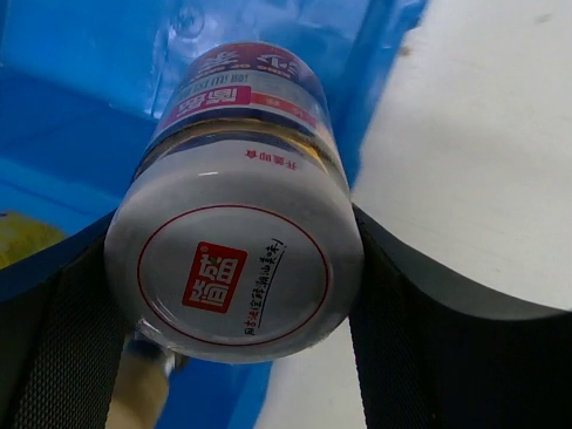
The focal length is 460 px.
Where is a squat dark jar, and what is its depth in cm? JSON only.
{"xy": [237, 246], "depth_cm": 10.1}
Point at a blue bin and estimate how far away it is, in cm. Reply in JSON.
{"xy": [97, 9], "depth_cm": 26.8}
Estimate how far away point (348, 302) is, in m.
0.110
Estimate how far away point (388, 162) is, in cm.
27.4
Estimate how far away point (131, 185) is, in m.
0.106
